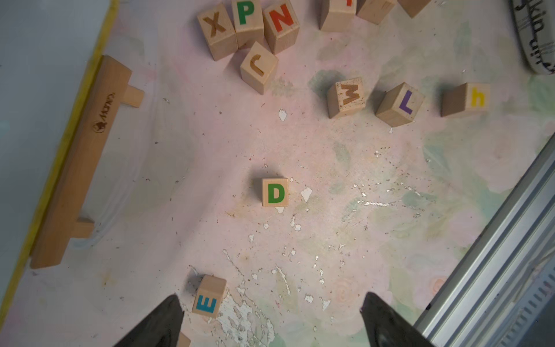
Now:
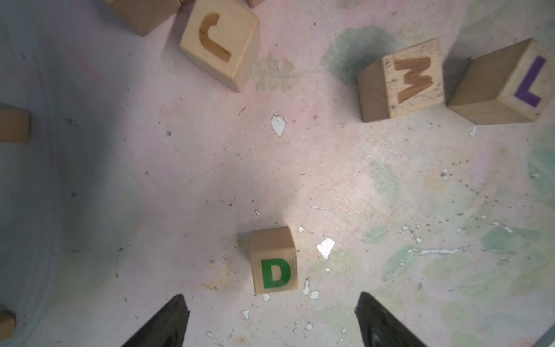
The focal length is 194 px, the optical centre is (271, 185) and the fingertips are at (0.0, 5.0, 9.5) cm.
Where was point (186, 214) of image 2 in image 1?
[222, 162]
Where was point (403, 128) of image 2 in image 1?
[351, 124]
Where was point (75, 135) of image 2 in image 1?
[166, 108]
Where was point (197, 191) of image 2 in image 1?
[231, 148]
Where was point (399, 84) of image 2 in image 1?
[343, 96]
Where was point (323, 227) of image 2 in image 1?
[305, 180]
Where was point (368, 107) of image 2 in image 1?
[331, 109]
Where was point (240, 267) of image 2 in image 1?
[251, 202]
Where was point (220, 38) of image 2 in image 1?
[260, 65]
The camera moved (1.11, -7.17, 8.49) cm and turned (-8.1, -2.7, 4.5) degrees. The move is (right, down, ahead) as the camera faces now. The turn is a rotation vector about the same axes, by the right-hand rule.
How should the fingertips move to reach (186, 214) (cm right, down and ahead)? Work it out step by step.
In image 1: (222, 162)
Lens distortion: small
With the camera's turn undone = (222, 162) rotated by (8.1, 2.7, -4.5) degrees = (228, 138)
Shift in y = 138 - 214 = -76 px
Pixels from centre = 138 - 185 = -47 px
Depth = (focal length * move down - pixels from centre * move ahead) / shift = (194 * (-7.17) - (-47) * 8.49) / (-76) = (-1390.98 - (-399.03)) / (-76) = -991.95 / (-76) = 13.1 cm
Right of the camera = (x - centre x) * depth / focal length = (186 - 271) * 13.1 / 194 = -5.7 cm
Down from the camera = (y - centre y) * depth / focal length = (214 - 185) * 13.1 / 194 = 2.0 cm
From the fingertips = (right, down, depth) - fingertips = (-5.7, 2.0, 13.1) - (0.0, 5.0, 9.5) = (-5.7, -3.0, 3.6) cm
Between the fingers? no
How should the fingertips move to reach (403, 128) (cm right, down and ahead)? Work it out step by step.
In image 1: (351, 124)
Lens distortion: small, but non-square pixels can throw off triangulation
Depth by eye: about 13.1 cm
Right of the camera: about 8.9 cm
Down from the camera: about -3.6 cm
From the fingertips = (right, down, depth) - fingertips = (8.9, -3.6, 13.1) - (0.0, 5.0, 9.5) = (8.9, -8.6, 3.6) cm
Between the fingers? no
